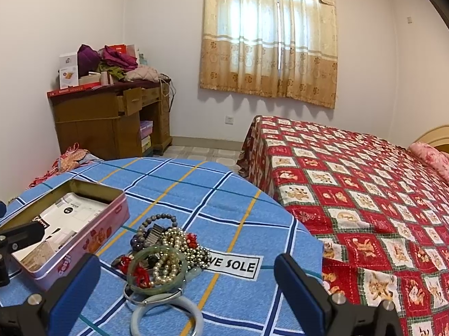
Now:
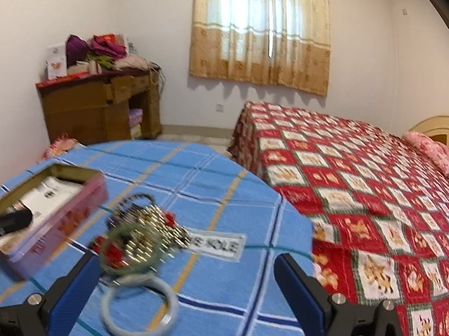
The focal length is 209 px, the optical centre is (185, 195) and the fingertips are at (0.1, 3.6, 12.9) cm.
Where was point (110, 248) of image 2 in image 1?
[137, 268]
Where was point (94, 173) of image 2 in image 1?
[113, 191]
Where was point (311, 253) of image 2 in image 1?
[321, 272]
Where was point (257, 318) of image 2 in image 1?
[274, 332]
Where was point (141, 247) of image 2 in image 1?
[166, 267]
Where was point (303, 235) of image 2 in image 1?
[314, 256]
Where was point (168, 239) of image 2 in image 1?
[191, 260]
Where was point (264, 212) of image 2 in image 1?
[278, 233]
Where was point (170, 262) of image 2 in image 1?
[194, 282]
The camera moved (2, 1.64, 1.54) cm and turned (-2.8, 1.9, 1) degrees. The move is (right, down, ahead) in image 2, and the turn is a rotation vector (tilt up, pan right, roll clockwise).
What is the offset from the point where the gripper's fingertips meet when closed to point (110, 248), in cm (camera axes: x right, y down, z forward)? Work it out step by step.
In image 1: (137, 268)
Lens distortion: too large to triangulate
Depth ≈ 20.9 cm
Right of the camera ≈ -8.0 cm
Down from the camera ≈ 5.7 cm
Offset = (right, down, depth) - fingertips = (-8.0, 5.7, 20.9) - (0.1, 3.6, 12.9) = (-8.1, 2.1, 8.0) cm
Between the fingers? no
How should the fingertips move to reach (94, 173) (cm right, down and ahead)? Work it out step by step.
In image 1: (113, 191)
Lens distortion: too large to triangulate
Depth ≈ 31.8 cm
Right of the camera ≈ -14.9 cm
Down from the camera ≈ -3.6 cm
Offset = (right, down, depth) - fingertips = (-14.9, -3.6, 31.8) - (0.1, 3.6, 12.9) = (-15.0, -7.2, 18.9) cm
Between the fingers? no
